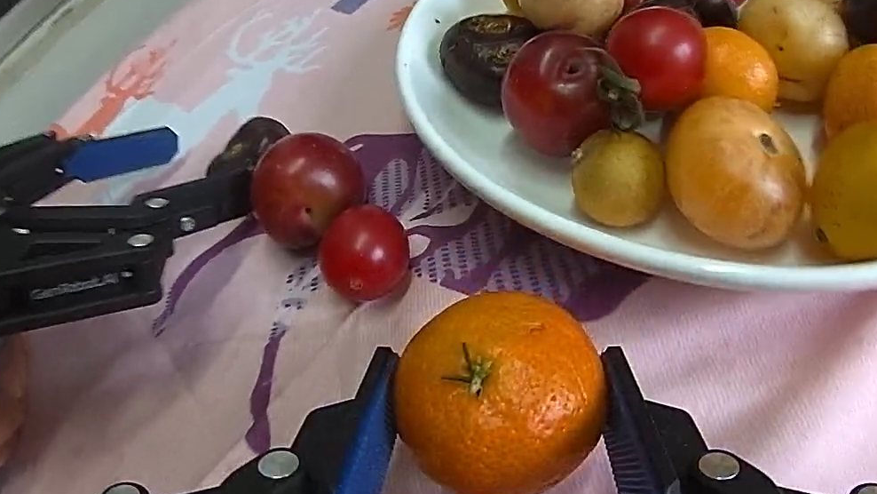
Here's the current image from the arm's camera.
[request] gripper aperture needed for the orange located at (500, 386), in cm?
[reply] 4.3 cm
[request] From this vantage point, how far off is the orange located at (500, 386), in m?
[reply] 0.100 m
